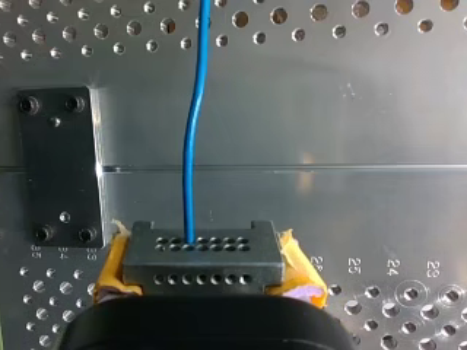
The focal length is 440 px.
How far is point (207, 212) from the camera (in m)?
0.260
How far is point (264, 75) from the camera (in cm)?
23.7
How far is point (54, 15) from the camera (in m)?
0.257
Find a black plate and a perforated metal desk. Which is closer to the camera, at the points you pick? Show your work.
Black plate: at (59, 168), depth ≈ 27.2 cm
Perforated metal desk: at (356, 110), depth ≈ 22.9 cm
Depths: 22.9 < 27.2
Closer to the camera: perforated metal desk
